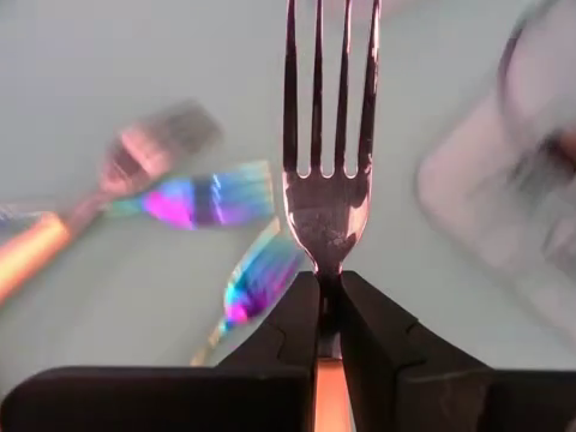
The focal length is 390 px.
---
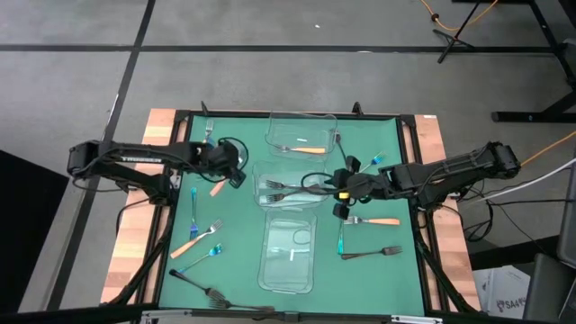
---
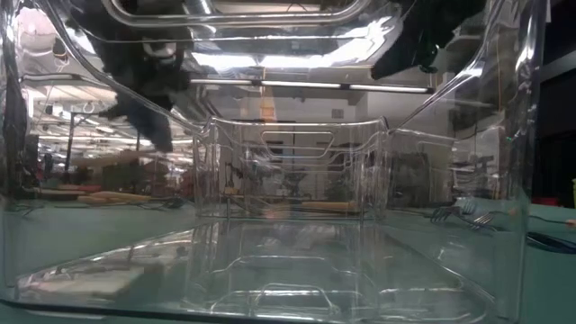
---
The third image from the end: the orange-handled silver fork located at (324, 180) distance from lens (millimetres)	106
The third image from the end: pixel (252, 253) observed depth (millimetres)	212
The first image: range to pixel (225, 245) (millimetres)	212
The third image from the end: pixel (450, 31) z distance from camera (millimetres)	237
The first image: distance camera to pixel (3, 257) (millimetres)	204
